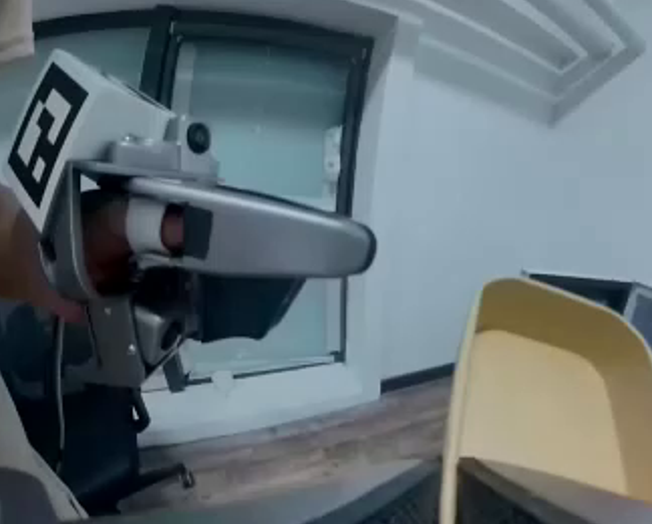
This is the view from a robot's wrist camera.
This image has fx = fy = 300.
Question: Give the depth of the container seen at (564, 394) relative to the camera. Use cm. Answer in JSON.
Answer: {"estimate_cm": 13.4}

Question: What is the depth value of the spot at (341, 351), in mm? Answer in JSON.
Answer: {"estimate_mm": 1737}

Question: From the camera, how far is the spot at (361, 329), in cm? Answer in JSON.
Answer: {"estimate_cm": 144.9}

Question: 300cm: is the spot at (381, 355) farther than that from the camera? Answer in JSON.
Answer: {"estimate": false}

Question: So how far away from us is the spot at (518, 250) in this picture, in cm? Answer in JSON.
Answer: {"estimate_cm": 151.8}

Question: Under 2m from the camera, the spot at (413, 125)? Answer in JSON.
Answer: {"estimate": true}

